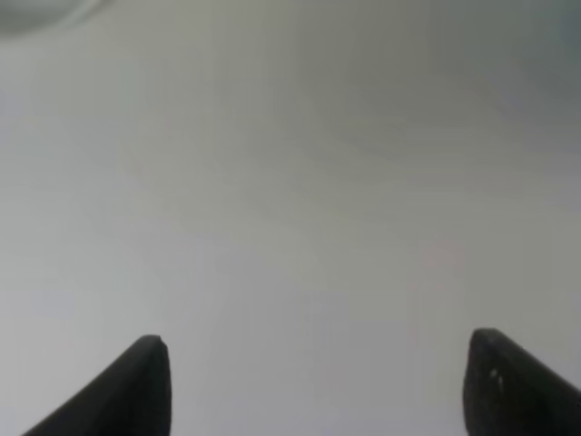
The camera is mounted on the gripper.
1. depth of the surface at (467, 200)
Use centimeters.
approx. 18.2 centimeters
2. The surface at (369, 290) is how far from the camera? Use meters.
approx. 0.186 meters
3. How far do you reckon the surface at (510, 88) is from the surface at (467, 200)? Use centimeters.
approx. 3.7 centimeters
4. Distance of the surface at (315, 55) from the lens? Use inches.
approx. 6.6 inches
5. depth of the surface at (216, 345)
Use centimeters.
approx. 19.1 centimeters
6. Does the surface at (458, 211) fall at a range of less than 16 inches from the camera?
yes
